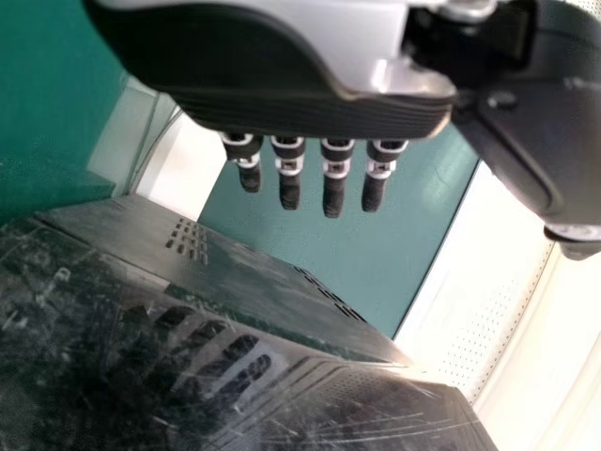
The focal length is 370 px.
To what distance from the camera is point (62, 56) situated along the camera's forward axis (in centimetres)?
13.1

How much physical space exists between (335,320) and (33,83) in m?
0.226

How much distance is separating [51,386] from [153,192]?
20.83 inches

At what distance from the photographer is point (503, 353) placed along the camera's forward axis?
3.068 feet

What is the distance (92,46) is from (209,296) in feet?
0.473

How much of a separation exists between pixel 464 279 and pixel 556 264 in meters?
0.390

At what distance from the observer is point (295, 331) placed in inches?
7.06

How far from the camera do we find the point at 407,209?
80.7cm

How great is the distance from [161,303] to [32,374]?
2.44 inches

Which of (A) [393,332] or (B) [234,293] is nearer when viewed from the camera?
(B) [234,293]

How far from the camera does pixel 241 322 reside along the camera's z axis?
152 millimetres

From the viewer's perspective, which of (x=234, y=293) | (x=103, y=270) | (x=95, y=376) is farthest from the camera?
(x=234, y=293)

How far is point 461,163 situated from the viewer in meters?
0.855

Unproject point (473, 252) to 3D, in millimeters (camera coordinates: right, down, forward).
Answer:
(414, 94, 875)

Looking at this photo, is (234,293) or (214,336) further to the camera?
(234,293)

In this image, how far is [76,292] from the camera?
0.113 metres

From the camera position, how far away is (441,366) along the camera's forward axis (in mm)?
871

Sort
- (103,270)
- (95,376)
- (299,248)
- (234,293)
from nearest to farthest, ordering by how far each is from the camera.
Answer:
1. (95,376)
2. (103,270)
3. (234,293)
4. (299,248)

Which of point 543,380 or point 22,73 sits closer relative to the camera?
point 22,73

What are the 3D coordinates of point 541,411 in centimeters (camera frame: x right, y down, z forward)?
(59.0, 50.3, 73.5)

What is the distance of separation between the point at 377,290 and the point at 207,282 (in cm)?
65.1

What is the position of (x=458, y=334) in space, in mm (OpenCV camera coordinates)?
(387, 314, 881)

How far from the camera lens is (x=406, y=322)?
0.821 m
